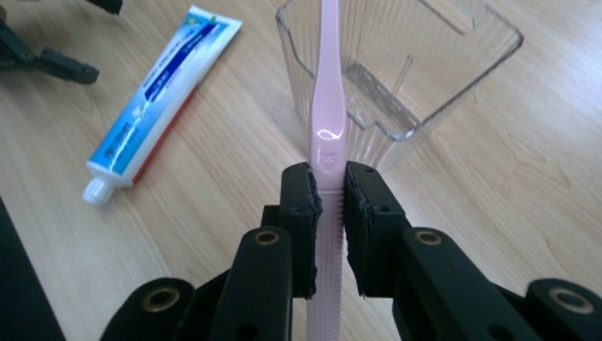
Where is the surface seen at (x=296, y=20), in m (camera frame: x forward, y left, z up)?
(0.199, 0.003, 0.097)

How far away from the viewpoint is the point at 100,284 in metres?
0.241

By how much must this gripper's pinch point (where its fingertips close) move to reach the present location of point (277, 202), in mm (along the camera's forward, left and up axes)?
(145, 28, -20)

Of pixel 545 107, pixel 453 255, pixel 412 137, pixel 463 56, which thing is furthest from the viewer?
pixel 545 107

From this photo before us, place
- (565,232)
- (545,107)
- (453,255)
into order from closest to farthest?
(453,255), (565,232), (545,107)

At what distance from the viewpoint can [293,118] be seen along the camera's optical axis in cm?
28.1

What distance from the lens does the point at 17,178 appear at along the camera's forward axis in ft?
0.899

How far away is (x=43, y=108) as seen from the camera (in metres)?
0.296

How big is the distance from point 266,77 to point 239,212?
0.132 m

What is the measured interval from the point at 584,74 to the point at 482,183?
152 millimetres

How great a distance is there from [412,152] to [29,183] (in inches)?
13.32

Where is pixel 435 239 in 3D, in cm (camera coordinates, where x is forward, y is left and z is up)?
(7.1, -3.1, -1.6)

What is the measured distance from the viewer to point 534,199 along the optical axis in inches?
9.78

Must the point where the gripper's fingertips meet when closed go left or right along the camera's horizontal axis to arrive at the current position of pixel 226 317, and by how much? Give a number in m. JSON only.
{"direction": "left", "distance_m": 0.021}

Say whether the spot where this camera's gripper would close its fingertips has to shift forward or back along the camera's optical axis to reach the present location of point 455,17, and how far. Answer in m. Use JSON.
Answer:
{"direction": "forward", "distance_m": 0.075}

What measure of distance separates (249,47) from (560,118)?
11.55 inches

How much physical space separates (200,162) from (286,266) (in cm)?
22.8

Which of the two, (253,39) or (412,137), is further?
(253,39)

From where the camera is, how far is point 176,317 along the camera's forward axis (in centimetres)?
5.3

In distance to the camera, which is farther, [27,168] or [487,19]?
[27,168]

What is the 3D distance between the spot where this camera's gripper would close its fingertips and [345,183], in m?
0.019

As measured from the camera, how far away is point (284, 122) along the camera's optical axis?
0.919 ft

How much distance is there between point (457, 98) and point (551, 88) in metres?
0.196

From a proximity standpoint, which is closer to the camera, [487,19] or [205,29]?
[487,19]

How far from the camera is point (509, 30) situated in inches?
6.49

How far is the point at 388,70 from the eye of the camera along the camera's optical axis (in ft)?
0.882

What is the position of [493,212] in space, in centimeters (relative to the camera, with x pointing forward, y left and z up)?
(24.6, -15.5, -3.4)
